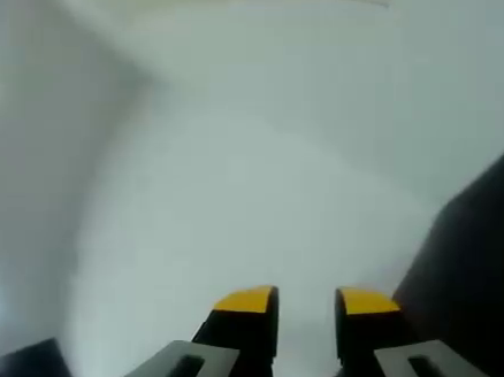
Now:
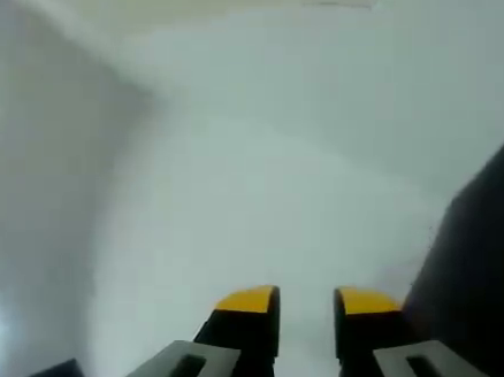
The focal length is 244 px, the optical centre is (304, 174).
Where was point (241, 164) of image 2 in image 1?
[236, 157]
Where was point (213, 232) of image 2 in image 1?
[205, 225]
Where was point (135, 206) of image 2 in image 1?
[126, 195]
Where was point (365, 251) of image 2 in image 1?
[358, 249]
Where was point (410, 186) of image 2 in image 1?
[406, 187]
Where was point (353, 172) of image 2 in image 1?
[350, 171]
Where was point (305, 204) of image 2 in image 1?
[300, 199]
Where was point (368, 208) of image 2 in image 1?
[363, 207]
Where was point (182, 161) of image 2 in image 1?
[176, 151]
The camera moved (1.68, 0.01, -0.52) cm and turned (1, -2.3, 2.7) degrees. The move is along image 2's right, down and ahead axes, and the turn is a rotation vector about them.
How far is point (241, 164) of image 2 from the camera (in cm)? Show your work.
Same point in image 1: (236, 157)
Lens distortion: small
Corrected for the turn = (236, 157) rotated by (-1, 2.3, -2.7) degrees = (246, 164)
Parallax in x = 246 - 241 = 5 px, too small to triangulate
Estimated depth ≈ 80.5 cm
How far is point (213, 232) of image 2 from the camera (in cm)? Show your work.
Same point in image 1: (205, 225)
Lens distortion: too large to triangulate
Estimated depth ≈ 78.1 cm
